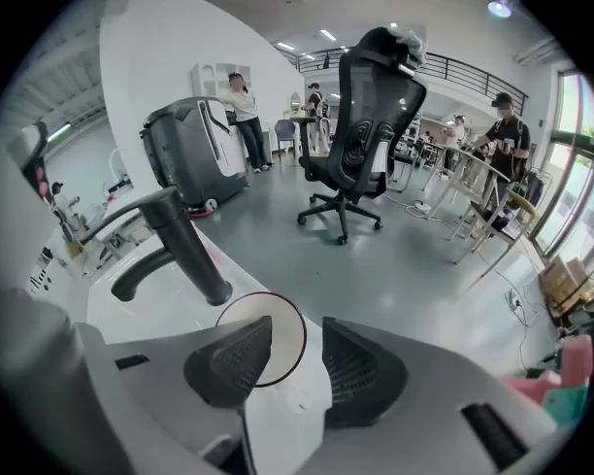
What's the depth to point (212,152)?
I'd estimate 1.17 m.
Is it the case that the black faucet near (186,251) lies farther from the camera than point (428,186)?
no
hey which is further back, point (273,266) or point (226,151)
Looks like point (226,151).
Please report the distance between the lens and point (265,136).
2.26 m from the camera.
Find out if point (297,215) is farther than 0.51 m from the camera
yes
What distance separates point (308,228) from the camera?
About 1.13 m.
